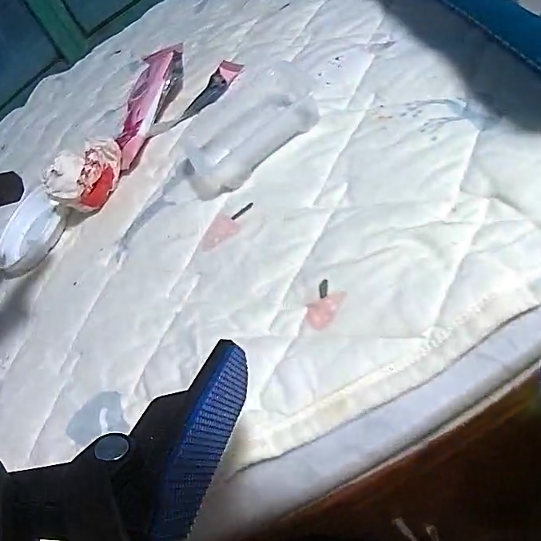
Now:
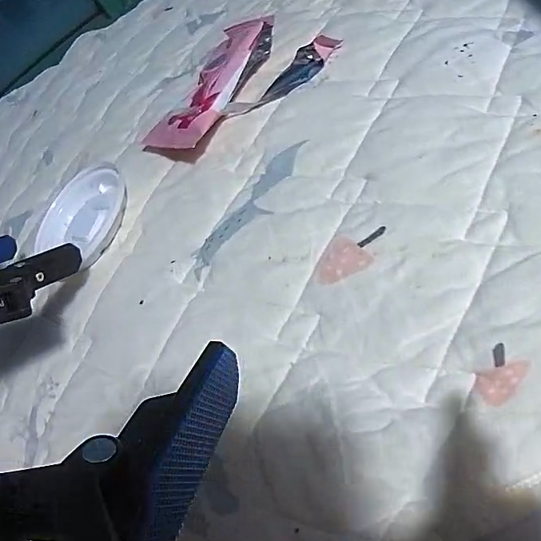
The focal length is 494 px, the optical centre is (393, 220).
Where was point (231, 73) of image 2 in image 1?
[152, 99]
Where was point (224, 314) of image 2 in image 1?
[133, 283]
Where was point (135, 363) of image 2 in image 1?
[65, 331]
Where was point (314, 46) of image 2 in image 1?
[220, 71]
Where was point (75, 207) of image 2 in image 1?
[32, 217]
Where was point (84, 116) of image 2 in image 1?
[42, 147]
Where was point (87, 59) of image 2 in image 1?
[48, 99]
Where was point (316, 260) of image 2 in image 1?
[201, 234]
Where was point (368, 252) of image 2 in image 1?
[238, 222]
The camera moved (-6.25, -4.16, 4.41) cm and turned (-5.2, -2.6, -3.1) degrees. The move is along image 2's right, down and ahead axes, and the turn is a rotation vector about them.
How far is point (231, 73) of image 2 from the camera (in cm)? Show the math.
Match in image 1: (152, 99)
Lens distortion: too large to triangulate
Estimated depth ≈ 31.3 cm
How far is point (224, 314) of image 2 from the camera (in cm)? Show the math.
Match in image 1: (133, 283)
Lens distortion: too large to triangulate
Estimated depth ≈ 23.3 cm
